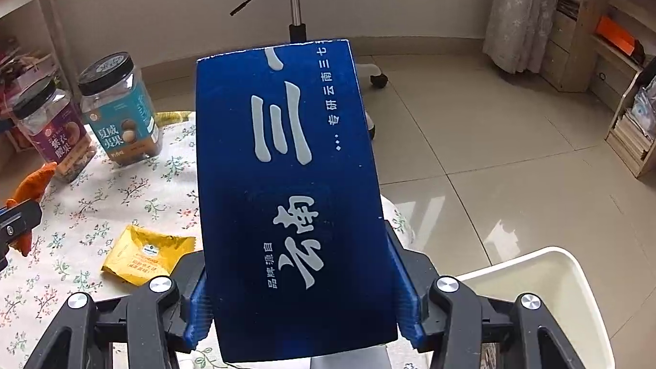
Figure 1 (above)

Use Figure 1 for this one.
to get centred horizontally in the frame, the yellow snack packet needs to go right.
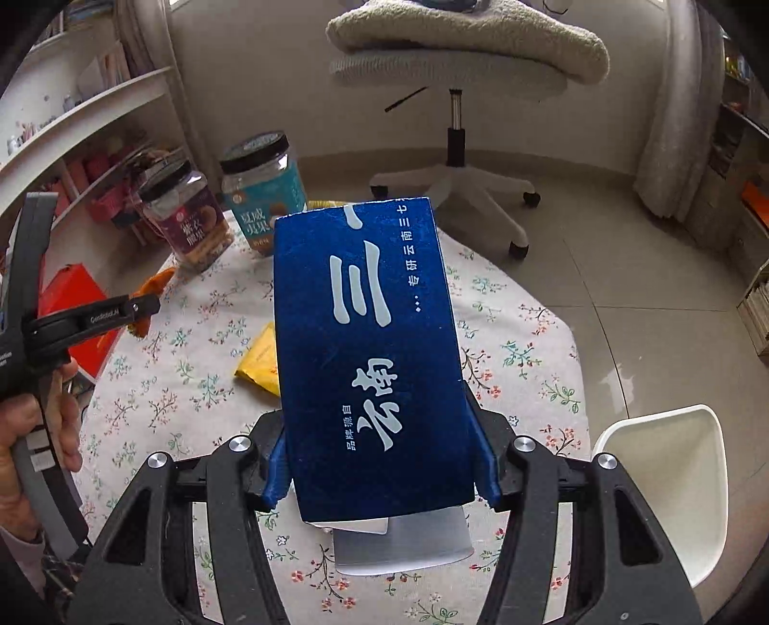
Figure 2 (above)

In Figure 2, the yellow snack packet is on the left.
